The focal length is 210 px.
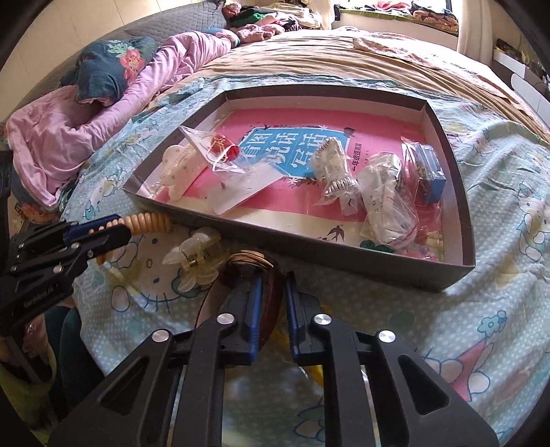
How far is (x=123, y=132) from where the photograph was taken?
1.368 feet

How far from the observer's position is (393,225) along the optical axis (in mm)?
113

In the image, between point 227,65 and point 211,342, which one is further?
point 227,65

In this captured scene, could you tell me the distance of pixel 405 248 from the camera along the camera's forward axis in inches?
4.53

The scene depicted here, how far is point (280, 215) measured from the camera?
0.163 meters

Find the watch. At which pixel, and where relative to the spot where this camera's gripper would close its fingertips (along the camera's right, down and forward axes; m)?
(249, 259), offset (-0.015, -0.017, -0.008)

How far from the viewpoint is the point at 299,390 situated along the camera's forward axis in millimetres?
88

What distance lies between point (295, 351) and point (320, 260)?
0.222 ft

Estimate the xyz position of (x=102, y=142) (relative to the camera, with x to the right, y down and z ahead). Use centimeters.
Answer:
(-48.0, -23.8, 41.3)

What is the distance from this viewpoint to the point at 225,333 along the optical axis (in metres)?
0.070

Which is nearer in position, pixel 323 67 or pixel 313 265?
pixel 313 265

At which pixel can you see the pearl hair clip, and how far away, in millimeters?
(193, 253), 133 millimeters

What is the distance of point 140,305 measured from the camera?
140 millimetres

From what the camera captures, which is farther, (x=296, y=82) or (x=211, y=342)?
(x=296, y=82)

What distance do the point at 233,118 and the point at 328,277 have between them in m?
0.265

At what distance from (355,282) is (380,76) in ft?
1.433

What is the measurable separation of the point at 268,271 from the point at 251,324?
0.045m

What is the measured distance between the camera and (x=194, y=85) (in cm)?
47.8

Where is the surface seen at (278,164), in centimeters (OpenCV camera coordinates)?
(0.6, -5.9, 19.7)
